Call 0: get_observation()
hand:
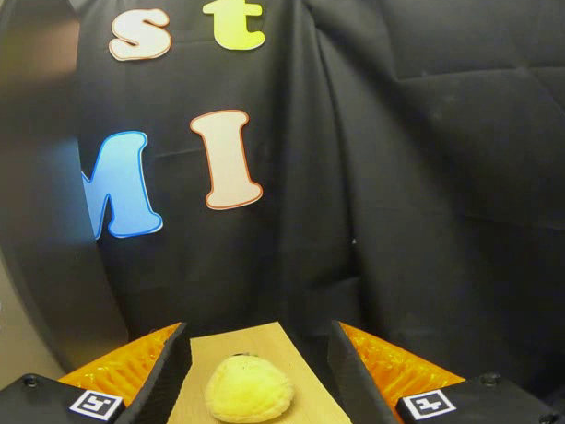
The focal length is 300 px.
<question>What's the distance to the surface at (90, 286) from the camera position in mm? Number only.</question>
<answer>442</answer>
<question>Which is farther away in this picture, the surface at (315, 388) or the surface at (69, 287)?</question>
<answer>surface at (315, 388)</answer>
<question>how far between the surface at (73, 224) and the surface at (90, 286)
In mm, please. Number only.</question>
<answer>133</answer>
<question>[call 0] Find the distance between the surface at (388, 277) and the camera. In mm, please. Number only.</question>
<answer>763</answer>
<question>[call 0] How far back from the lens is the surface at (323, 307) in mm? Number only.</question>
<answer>886</answer>
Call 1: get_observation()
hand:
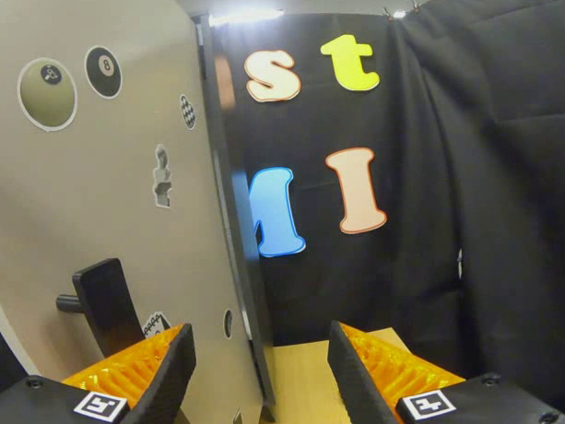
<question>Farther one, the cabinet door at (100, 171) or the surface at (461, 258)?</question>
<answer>surface at (461, 258)</answer>
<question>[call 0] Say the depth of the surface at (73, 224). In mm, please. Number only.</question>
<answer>420</answer>
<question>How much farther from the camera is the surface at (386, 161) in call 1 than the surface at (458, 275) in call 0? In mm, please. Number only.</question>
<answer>344</answer>
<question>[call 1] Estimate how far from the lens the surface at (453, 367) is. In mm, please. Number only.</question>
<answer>821</answer>
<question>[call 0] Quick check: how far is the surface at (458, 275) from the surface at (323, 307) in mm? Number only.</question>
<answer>434</answer>
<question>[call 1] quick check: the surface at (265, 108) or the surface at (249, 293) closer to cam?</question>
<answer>surface at (249, 293)</answer>
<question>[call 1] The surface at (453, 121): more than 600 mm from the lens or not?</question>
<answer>yes</answer>
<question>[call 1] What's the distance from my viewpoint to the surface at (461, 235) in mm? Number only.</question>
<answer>855</answer>
